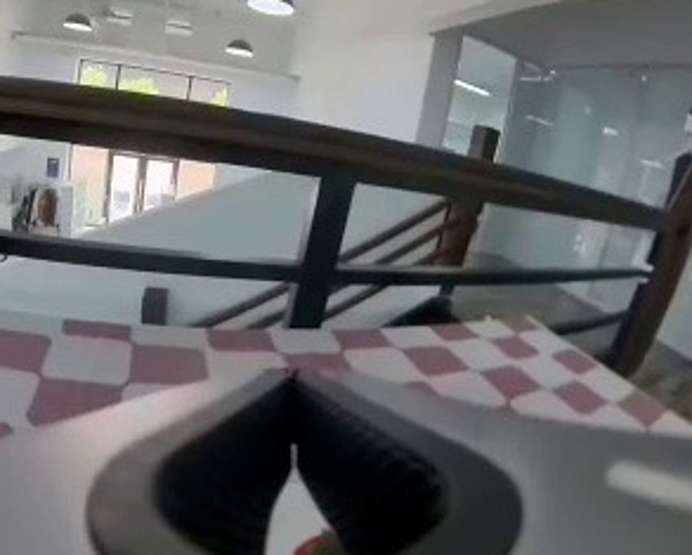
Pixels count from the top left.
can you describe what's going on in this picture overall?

a gripper with two dark, ribbed fingers is over a table with a red and white checkered covering, and a bit of something red and green shows at the bottom edge. just past the table is a dark railing, with a bright, white-walled indoor space beyond it. there are hanging lamps, windows and a glass wall in the background.

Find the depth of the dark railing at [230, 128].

Somewhere near 0.40 m.

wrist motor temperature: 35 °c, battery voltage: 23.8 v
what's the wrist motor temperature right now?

the wrist motor temperature is 35 °c.

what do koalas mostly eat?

koalas mostly eat eucalyptus leaves.

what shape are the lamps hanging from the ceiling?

dome-shaped

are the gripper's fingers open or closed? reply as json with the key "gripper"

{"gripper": "closed"}

